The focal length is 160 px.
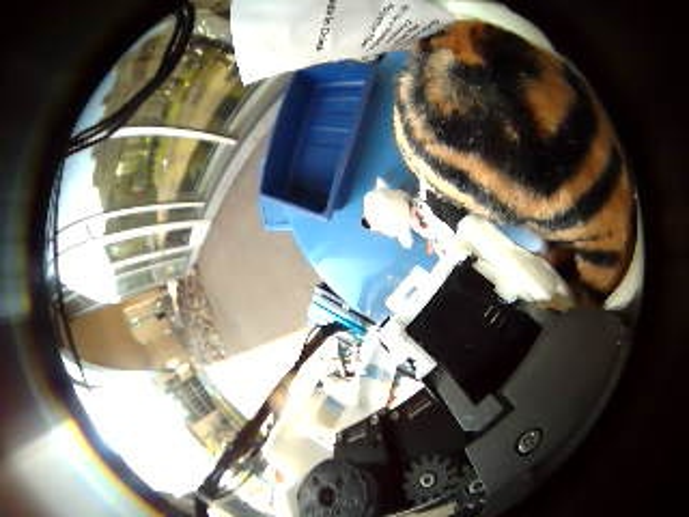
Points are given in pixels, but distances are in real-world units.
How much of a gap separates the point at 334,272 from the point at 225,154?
76.71 inches

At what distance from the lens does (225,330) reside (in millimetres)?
2880

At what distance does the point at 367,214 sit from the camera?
0.848 ft

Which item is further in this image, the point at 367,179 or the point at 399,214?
the point at 367,179

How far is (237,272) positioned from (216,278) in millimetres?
956

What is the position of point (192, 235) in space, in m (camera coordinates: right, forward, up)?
(-2.538, 2.131, 0.317)

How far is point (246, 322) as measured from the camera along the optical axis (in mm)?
2220

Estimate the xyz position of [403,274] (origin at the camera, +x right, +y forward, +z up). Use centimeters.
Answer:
(14.5, 37.0, -4.8)

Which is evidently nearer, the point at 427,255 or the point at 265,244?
the point at 427,255

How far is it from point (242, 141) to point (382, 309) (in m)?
1.92

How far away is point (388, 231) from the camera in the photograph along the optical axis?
0.26 metres

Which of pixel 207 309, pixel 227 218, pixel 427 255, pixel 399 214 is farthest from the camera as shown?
pixel 207 309

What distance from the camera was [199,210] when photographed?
5.905ft

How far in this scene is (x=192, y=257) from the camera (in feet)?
8.74

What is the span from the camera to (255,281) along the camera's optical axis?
6.064 feet

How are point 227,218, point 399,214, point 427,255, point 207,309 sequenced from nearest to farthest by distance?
point 399,214 < point 427,255 < point 227,218 < point 207,309

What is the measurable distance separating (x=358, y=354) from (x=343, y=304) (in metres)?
0.20

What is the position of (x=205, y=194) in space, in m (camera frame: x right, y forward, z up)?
(-1.843, 1.706, 0.805)

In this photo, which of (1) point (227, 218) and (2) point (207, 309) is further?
(2) point (207, 309)

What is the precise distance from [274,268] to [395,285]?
1.50 metres

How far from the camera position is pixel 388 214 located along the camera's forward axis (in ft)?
0.78

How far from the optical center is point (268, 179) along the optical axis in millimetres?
393

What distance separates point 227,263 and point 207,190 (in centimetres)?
108.6
